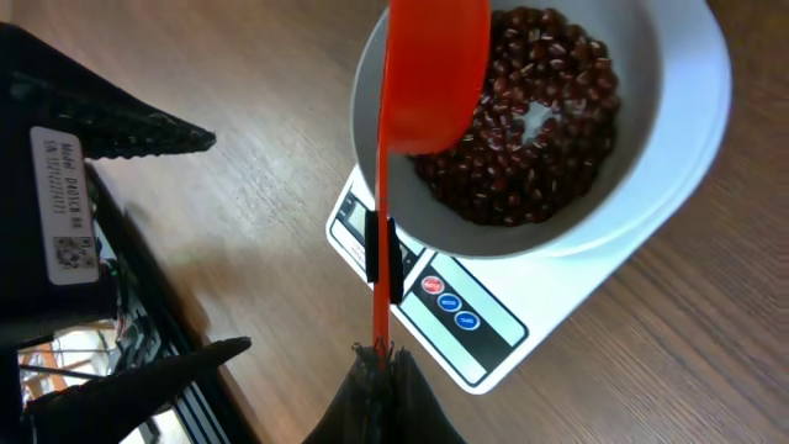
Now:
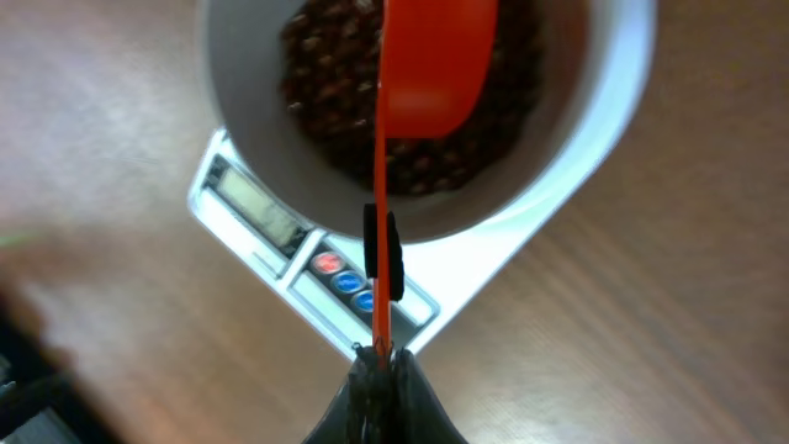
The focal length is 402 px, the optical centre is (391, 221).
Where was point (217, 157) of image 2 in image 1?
[349, 194]
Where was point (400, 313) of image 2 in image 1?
[494, 332]
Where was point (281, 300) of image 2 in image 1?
[391, 318]
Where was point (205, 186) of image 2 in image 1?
[336, 219]
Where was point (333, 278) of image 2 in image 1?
[437, 298]
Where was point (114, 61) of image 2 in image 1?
[279, 124]
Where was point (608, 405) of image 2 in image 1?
out of view
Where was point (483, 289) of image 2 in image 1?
[575, 318]
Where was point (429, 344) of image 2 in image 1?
[520, 365]
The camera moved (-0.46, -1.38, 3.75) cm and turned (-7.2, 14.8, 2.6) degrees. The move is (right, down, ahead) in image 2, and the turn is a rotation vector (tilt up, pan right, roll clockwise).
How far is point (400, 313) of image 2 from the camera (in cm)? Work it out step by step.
Same point in image 1: (494, 332)
Lens distortion: small
Without the rotation = (494, 332) rotated by (7.2, -14.8, -2.6) degrees = (390, 274)
Parallax in y = 274 - 313 = -39 px
Pixels from centre = 274 - 221 = 53 px
Depth = (focal length * move down - pixels from centre * move ahead) / parallax = (402 * (-1.38) - 53 * 3.75) / (-39) = (-554.76 - 198.75) / (-39) = -753.51 / (-39) = 19.3 cm
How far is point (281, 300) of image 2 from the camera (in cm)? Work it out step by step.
Same point in image 1: (391, 318)
Lens distortion: small
Without the rotation = (391, 318) rotated by (7.2, -14.8, -2.6) degrees = (289, 270)
Parallax in y = 270 - 300 = -30 px
Pixels from centre = 270 - 221 = 49 px
Depth = (focal length * move down - pixels from centre * move ahead) / parallax = (402 * (-1.38) - 49 * 3.75) / (-30) = (-554.76 - 183.75) / (-30) = -738.51 / (-30) = 24.6 cm
